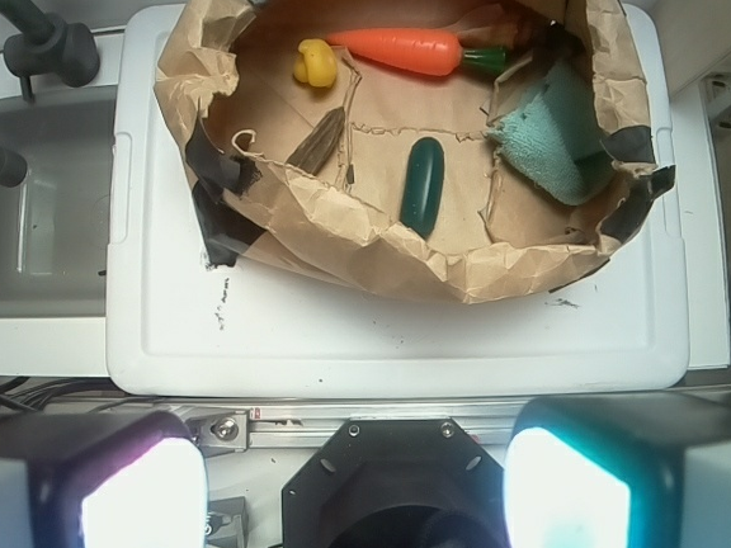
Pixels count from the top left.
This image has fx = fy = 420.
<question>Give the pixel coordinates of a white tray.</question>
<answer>(x=373, y=346)</answer>
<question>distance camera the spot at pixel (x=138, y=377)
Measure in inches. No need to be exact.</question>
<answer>11 inches</answer>
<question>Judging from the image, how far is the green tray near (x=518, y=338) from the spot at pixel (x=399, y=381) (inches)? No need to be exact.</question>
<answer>Can't see any green tray</answer>
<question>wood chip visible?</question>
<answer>Yes</answer>
